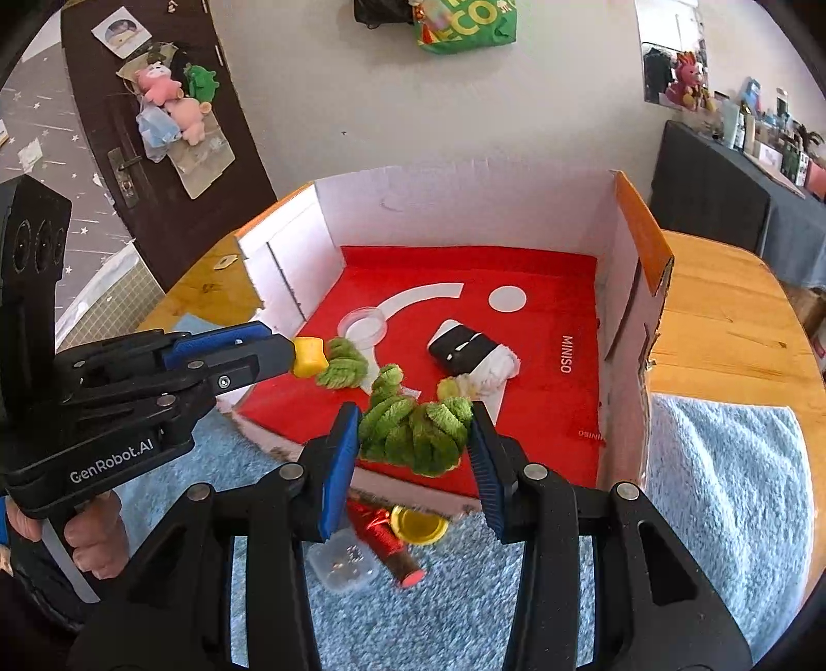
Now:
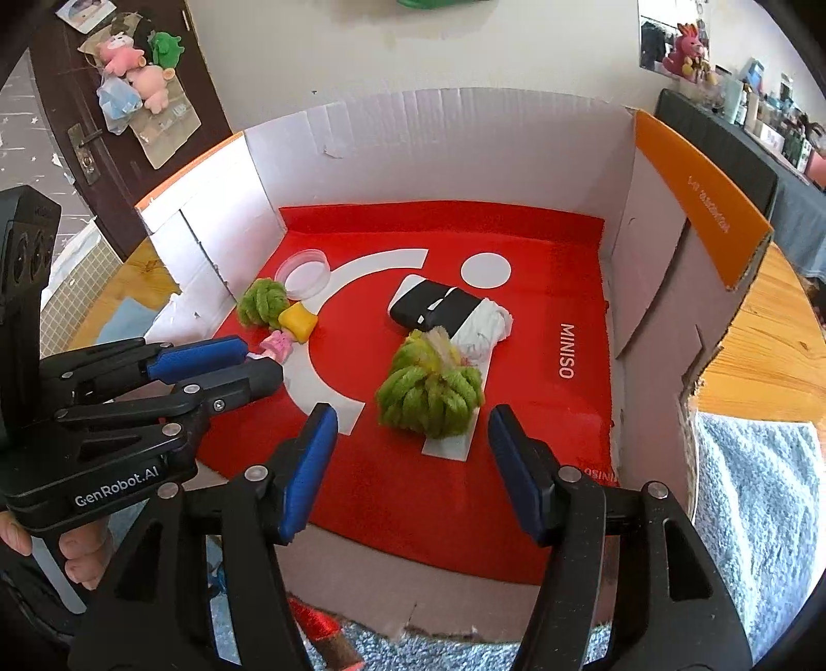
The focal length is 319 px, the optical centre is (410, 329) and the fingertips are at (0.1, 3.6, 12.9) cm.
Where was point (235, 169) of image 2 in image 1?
[307, 212]
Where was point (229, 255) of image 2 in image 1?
[302, 282]
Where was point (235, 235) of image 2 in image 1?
[306, 266]
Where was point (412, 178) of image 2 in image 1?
[451, 227]
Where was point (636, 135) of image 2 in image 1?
[616, 191]
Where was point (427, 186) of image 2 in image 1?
[462, 234]
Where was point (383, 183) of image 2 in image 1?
[427, 230]
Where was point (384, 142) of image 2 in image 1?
[429, 199]
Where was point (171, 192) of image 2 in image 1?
[261, 227]
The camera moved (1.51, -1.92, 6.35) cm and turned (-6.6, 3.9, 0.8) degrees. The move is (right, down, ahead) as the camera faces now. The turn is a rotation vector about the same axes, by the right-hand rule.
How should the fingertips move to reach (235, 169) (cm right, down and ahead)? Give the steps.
In image 1: (307, 212)
Lens distortion: too large to triangulate
Depth by eye: about 19.9 cm
Right of the camera: about -13.7 cm
Down from the camera: about -12.6 cm
From the fingertips = (right, down, depth) - fingertips = (-13.7, -12.6, 19.9) - (0.1, 3.6, 12.9) = (-13.8, -16.2, 7.0) cm
Between the fingers? no
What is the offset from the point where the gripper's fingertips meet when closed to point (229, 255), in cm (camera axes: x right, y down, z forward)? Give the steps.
In image 1: (302, 282)
Lens distortion: too large to triangulate
Depth by eye: about 21.4 cm
Right of the camera: about -14.0 cm
Down from the camera: about -5.7 cm
From the fingertips = (right, down, depth) - fingertips = (-14.0, -5.7, 21.4) - (0.1, 3.6, 12.9) = (-14.1, -9.3, 8.5) cm
Between the fingers? no
